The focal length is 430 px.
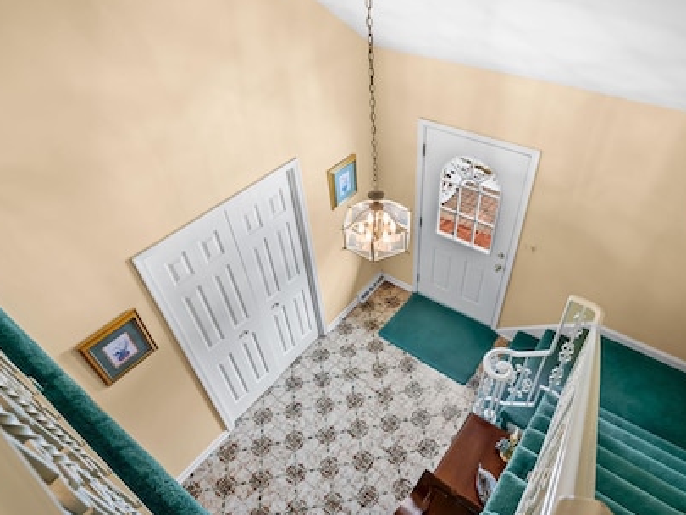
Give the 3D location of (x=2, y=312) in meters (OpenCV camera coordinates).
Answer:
(-1.17, 0.19, 1.63)

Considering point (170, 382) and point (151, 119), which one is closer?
point (151, 119)

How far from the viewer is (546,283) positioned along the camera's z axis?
3.61 meters

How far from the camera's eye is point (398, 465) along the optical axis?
3.37 m

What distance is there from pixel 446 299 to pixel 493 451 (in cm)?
190

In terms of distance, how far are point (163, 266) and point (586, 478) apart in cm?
253

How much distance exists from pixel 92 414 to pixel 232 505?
243 cm

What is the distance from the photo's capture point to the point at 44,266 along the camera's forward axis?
2.22 metres

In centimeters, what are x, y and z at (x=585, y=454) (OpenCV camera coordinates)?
(45, 37, 76)

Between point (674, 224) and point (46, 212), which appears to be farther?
point (674, 224)

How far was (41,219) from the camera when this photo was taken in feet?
7.05

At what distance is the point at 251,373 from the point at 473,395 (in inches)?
77.1

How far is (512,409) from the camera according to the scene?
3.17 meters

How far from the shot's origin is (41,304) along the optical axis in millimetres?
2260

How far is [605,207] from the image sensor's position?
296cm

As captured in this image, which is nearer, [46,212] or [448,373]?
[46,212]

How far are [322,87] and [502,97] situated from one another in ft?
4.34

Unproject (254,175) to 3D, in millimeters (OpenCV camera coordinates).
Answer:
(-582, -562, 3019)

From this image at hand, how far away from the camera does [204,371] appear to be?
3.24 meters

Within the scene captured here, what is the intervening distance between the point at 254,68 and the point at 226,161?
0.60 m

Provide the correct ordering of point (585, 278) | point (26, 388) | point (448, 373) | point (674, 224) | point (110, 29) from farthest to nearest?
point (448, 373), point (585, 278), point (674, 224), point (110, 29), point (26, 388)

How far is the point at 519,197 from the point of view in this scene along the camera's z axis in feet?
11.1

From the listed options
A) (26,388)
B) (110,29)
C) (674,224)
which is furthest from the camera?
(674,224)
